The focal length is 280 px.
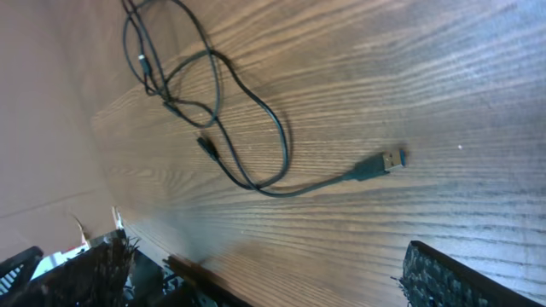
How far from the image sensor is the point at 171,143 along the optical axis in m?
0.453

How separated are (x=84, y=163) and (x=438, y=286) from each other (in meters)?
1.024

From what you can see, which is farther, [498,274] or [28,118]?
[28,118]

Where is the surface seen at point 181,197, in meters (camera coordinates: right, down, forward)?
(-0.156, 0.079, 0.484)

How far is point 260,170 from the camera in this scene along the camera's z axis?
11.83 inches

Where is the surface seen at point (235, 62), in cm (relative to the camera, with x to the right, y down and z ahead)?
(-3.6, -9.1, 28.2)

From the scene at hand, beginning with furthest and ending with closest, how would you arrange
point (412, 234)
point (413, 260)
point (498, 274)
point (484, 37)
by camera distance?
point (412, 234) > point (498, 274) > point (484, 37) > point (413, 260)

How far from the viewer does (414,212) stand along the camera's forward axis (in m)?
0.189

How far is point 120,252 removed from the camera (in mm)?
87

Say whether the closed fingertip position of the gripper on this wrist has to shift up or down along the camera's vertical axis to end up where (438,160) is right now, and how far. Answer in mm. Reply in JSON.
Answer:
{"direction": "up", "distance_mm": 30}

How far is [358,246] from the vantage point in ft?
0.759

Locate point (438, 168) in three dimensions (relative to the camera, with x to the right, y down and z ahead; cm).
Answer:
(10.4, 1.0, 17.0)

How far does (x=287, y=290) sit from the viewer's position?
325 mm

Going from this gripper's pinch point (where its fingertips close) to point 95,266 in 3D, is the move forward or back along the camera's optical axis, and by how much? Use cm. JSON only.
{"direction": "back", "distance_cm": 2.0}

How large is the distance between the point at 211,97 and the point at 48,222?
79.2cm

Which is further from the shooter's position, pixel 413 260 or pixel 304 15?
pixel 304 15

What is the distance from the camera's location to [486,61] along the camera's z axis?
0.460ft

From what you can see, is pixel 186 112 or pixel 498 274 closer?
pixel 498 274

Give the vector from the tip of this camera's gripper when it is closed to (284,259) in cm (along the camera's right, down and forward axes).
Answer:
(1.6, 8.6, 21.6)

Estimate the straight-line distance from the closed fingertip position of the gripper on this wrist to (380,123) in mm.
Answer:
133

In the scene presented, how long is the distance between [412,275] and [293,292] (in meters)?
0.256

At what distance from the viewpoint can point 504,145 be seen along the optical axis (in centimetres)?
14.4

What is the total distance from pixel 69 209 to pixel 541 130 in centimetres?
104.1

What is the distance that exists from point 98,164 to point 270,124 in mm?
851

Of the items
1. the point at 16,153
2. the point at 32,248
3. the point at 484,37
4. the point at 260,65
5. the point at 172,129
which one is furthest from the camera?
the point at 16,153

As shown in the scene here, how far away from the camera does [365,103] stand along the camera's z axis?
0.193 meters

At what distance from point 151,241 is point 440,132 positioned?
2.383ft
